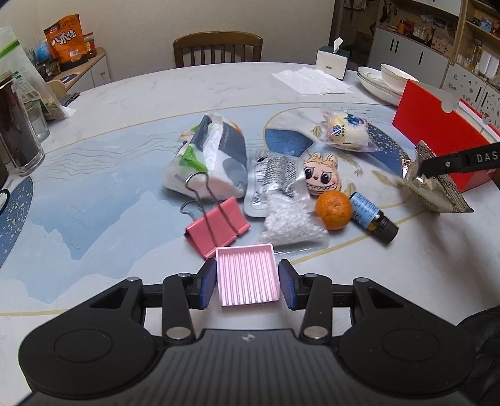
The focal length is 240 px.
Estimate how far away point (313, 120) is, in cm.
36.7
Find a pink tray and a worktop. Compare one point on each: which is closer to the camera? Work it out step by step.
Pink tray: pixel (247, 275), depth ~ 15.8 cm
Worktop: pixel (109, 194), depth ~ 24.1 cm
Comparison: 15.8 < 24.1
Closer: pink tray
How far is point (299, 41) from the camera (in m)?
1.121
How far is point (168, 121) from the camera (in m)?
0.348
